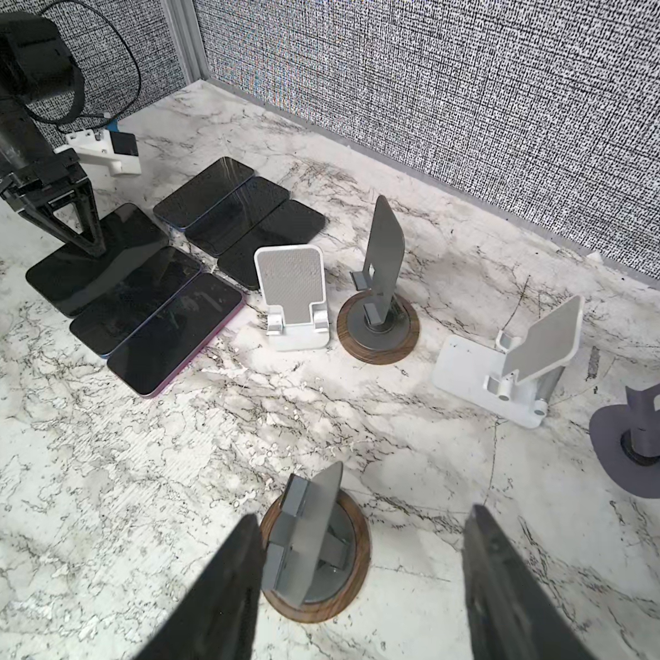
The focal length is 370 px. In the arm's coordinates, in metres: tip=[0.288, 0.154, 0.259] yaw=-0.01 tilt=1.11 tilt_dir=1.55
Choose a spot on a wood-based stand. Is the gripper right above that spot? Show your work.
Wood-based stand: at (316, 556)
Where the gripper would land: (338, 592)
Error right in the picture ≈ -0.011 m
Error up in the picture ≈ 0.007 m
Picture right, in the arm's axes = (cos(yaw), sin(yaw)) = (cos(-0.01), sin(-0.01)) = (1.000, -0.010)
Picture up, in the arm's axes = (-sin(yaw), cos(yaw)) = (0.010, 1.000)
Move = error right × picture right + error up × picture up = -0.011 × (1.000, -0.010) + 0.007 × (0.010, 1.000) = (-0.011, 0.007) m
New position = tip + move = (0.288, 0.154) + (-0.011, 0.007) = (0.277, 0.161) m
Length of the move = √((-0.011)² + 0.007²) = 0.013 m
Lined up (within 0.02 m)? 0.013 < 0.02, so yes
